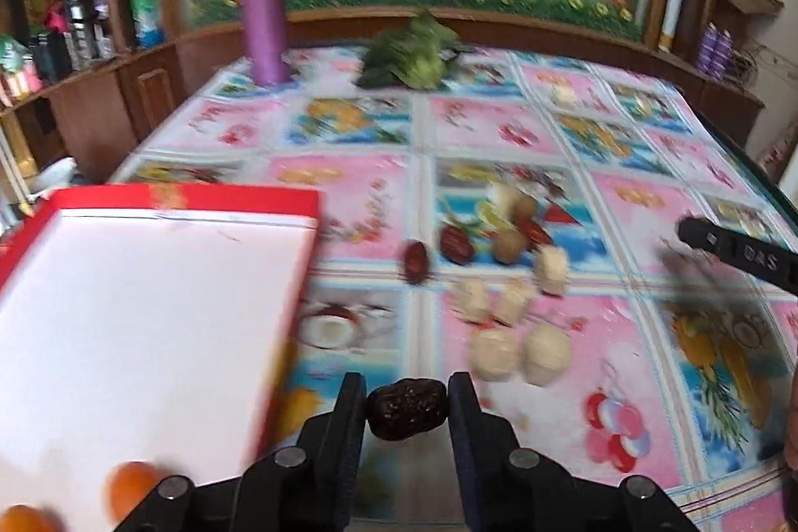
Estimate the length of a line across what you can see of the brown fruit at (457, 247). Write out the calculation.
Actual size ≈ 2.7 cm
Edges: (440, 230), (471, 260)
Size in the image = √((471 − 440)² + (260 − 230)²) = 43 px
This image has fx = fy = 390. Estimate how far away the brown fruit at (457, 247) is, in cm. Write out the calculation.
Depth = focal length × actual size ÷ size in the image = 390 × 2.7 ÷ 43 = 24.5 cm
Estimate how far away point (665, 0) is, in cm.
90.3
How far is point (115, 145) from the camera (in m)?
1.150
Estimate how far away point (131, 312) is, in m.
0.194
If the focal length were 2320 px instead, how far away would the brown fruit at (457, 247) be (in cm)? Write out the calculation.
Depth = focal length × actual size ÷ size in the image = 2320 × 2.7 ÷ 43 = 145.7 cm
